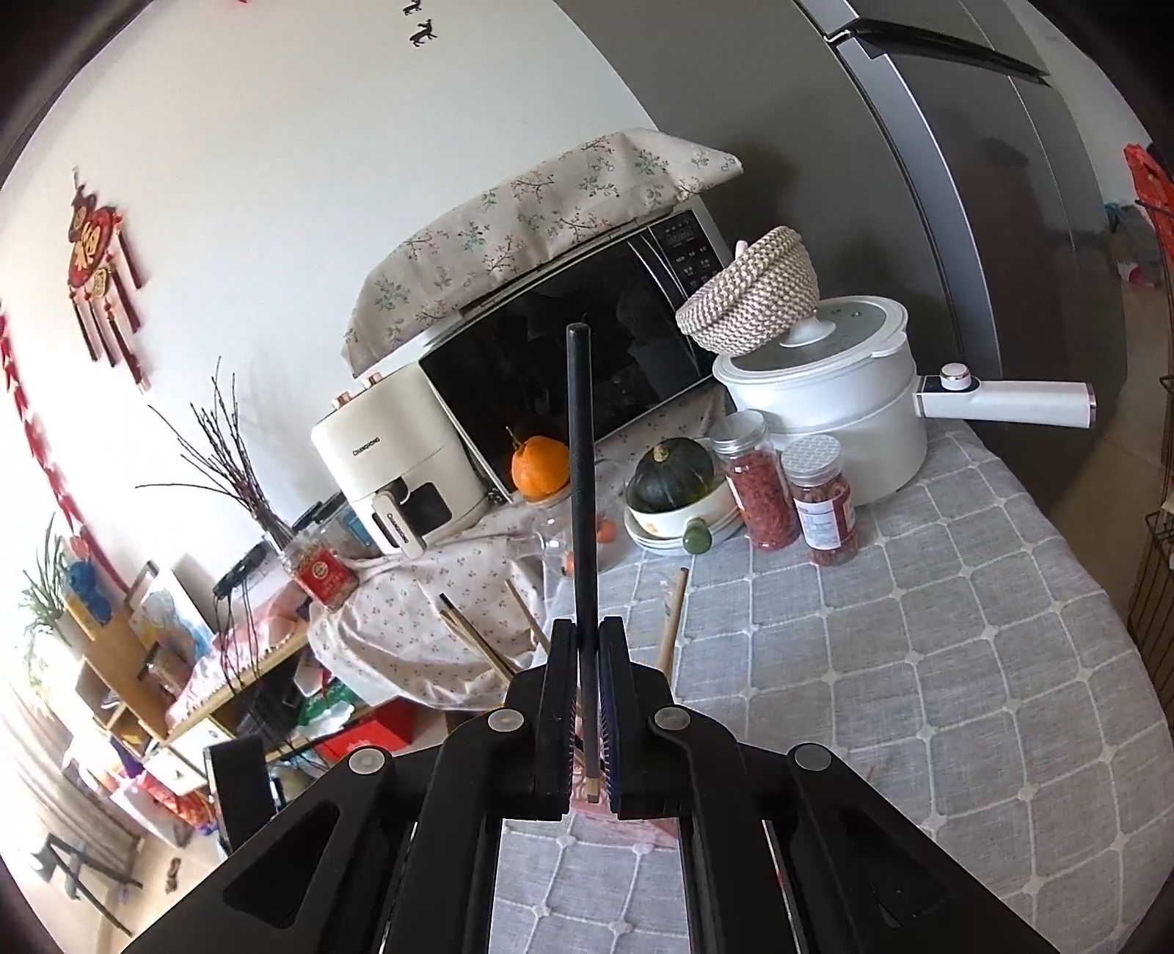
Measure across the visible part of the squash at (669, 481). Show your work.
True span ≈ 7.9 cm
Edges: (654, 447), (681, 507)
Apparent span = sqrt((681 - 654)^2 + (507 - 447)^2) = 66 px
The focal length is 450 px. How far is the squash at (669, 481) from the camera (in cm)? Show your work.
Distance = focal length * true span / apparent span = 450 * 7.9 / 66 = 53.9 cm
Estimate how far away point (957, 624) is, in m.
0.270
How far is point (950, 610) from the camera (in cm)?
28.3
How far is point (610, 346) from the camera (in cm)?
59.8
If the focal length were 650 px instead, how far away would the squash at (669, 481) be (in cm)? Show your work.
Distance = focal length * true span / apparent span = 650 * 7.9 / 66 = 77.8 cm
